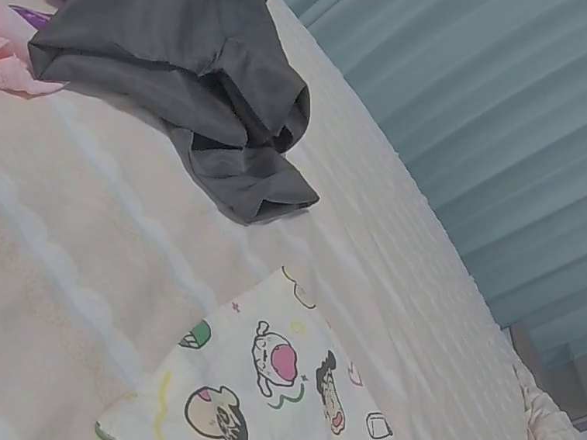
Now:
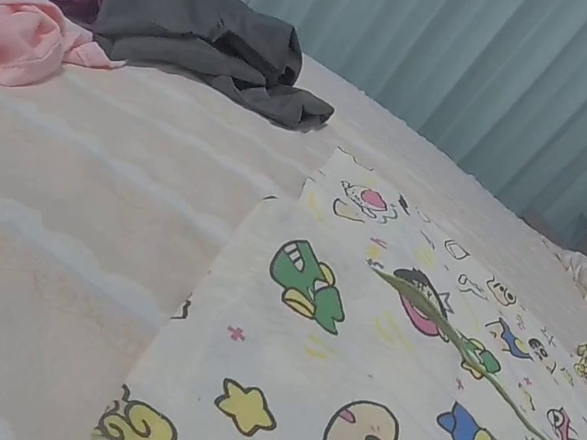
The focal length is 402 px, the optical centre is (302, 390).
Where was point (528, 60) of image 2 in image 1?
[574, 181]
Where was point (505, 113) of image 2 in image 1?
[530, 223]
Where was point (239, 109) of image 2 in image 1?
[184, 182]
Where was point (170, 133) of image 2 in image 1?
[29, 240]
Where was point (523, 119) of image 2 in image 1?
[546, 235]
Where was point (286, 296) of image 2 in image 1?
out of view
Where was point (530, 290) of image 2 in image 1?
out of view
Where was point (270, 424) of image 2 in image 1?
out of view
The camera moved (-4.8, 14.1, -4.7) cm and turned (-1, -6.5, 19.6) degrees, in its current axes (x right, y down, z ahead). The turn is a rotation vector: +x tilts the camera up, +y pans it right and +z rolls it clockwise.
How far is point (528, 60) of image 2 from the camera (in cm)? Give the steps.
Match in image 1: (574, 181)
Lens distortion: too large to triangulate
Estimated depth ~ 104.8 cm
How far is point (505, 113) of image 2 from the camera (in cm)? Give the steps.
Match in image 1: (530, 223)
Lens distortion: too large to triangulate
Estimated depth ~ 120.3 cm
